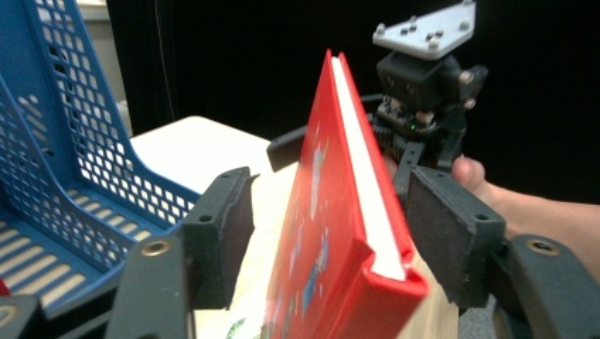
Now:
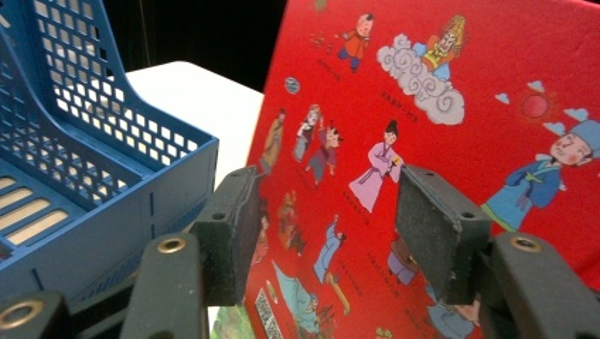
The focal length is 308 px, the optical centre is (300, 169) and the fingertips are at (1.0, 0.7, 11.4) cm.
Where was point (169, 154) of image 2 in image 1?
[173, 214]
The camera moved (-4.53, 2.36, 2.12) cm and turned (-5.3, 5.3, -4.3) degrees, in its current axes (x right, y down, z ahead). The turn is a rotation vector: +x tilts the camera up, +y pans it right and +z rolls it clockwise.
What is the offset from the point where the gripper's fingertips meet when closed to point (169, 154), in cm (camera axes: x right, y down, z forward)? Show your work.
Match in image 1: (173, 214)
Lens distortion: small
With the camera's turn undone = (173, 214) rotated by (5.3, -5.3, 4.3) degrees = (137, 176)
Parallax in x = 137 - 169 = -32 px
Pixels from centre = 137 - 300 = -163 px
Depth = (focal length * move right - pixels from centre * move ahead) / parallax = (308 * (-4.53) - (-163) * 2.12) / (-32) = (-1395.24 - (-345.56)) / (-32) = -1049.68 / (-32) = 32.8 cm
Right of the camera = (x - centre x) * depth / focal length = (169 - 300) * 32.8 / 308 = -14.0 cm
Down from the camera = (y - centre y) * depth / focal length = (154 - 169) * 32.8 / 308 = -1.6 cm
Offset = (right, down, depth) - fingertips = (-14.0, -1.6, 32.8) - (1.0, 0.7, 11.4) = (-15.0, -2.3, 21.4) cm
Between the fingers? no
